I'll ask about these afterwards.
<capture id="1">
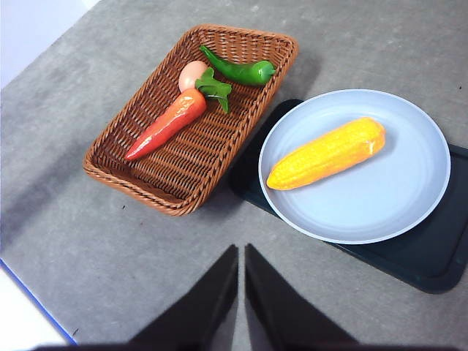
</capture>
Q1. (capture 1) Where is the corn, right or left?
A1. Right

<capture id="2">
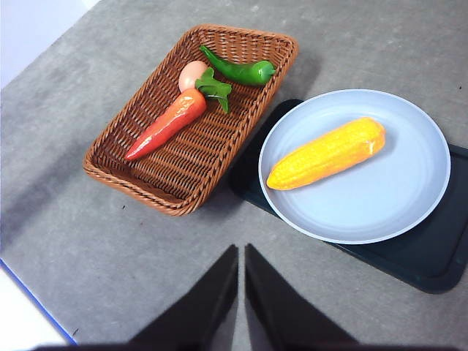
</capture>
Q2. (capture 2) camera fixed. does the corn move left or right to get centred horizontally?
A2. Left

